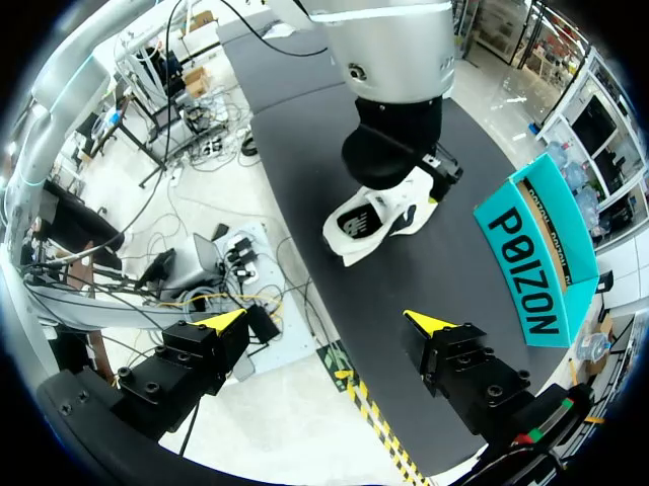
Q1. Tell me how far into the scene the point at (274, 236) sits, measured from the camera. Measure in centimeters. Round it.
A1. Roughly 126 centimetres from the viewpoint.

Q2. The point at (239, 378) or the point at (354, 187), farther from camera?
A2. The point at (239, 378), it's more distant.

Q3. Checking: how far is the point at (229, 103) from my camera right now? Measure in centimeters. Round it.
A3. Somewhere near 169 centimetres.

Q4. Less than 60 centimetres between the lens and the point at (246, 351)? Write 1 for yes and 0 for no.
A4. 0

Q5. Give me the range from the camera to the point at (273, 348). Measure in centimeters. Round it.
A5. Approximately 98 centimetres.

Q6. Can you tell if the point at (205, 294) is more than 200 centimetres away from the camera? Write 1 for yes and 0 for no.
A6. 0

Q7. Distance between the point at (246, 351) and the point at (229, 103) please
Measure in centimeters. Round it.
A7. Roughly 215 centimetres.

